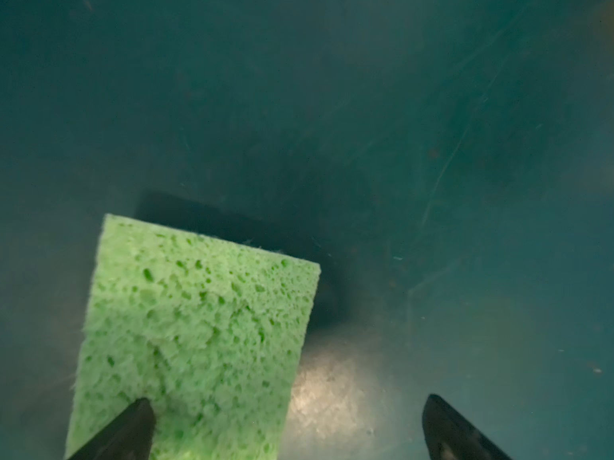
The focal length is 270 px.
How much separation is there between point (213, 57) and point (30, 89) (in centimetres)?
5.9

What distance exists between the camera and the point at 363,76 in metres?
0.12

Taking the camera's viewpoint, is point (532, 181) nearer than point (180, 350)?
No

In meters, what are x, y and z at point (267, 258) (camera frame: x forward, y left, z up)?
(0.088, 0.014, -0.009)

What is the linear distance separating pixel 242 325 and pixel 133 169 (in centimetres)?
6.4

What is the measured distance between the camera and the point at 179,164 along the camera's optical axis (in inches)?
3.82

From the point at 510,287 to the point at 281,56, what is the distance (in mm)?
152

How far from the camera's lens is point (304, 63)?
4.33 inches

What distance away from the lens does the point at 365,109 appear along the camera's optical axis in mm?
119

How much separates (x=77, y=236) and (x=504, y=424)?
0.736 ft

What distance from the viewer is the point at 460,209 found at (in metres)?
0.14

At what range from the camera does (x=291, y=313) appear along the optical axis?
0.299 feet

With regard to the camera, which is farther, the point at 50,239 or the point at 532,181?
the point at 532,181

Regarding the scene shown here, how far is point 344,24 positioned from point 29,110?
0.12 meters

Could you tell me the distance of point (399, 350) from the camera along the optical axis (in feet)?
0.42

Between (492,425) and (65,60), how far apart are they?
24.5 cm

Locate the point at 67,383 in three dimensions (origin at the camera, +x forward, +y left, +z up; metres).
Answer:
(0.087, 0.087, -0.052)

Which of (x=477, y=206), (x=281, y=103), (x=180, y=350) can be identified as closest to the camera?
(x=180, y=350)

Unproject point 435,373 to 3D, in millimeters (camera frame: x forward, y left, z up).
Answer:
(135, -64, -68)

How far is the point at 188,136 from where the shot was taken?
0.10 meters

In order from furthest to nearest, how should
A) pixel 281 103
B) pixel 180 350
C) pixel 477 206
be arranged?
pixel 477 206 → pixel 281 103 → pixel 180 350

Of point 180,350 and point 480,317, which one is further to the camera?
point 480,317

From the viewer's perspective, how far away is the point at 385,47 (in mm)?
120
